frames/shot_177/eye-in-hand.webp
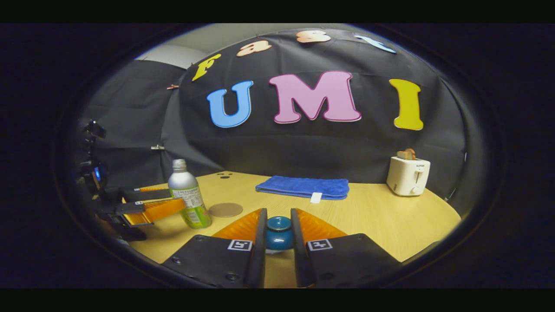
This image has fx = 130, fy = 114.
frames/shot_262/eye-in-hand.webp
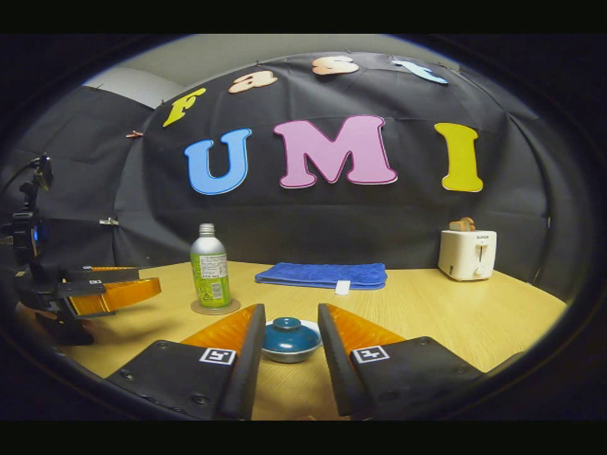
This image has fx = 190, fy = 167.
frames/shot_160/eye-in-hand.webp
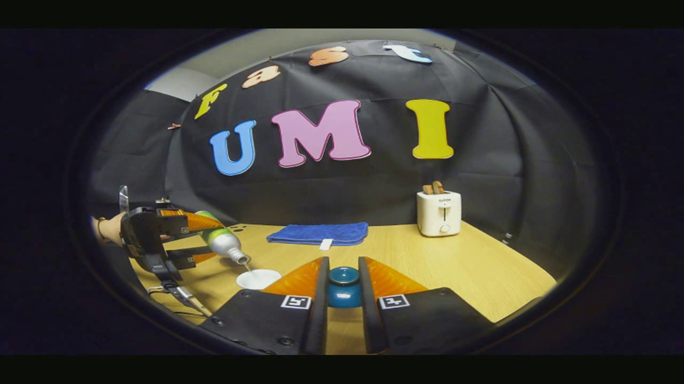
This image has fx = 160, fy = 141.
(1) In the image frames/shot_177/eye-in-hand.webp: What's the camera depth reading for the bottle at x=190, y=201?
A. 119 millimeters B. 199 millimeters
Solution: B
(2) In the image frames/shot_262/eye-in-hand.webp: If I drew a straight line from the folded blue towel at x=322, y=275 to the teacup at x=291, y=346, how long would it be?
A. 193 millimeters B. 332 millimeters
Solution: B
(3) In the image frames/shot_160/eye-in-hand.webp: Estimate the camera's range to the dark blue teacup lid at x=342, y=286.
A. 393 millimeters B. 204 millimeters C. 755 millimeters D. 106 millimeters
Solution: D
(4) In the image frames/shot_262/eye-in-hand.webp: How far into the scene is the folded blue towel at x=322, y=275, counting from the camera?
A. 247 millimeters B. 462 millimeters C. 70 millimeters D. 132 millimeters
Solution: B
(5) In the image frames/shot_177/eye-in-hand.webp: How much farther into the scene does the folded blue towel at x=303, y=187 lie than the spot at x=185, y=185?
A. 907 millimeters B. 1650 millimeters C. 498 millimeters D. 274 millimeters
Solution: D
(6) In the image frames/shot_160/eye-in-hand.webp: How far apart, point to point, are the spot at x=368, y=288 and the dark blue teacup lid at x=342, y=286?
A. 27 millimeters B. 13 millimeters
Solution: A
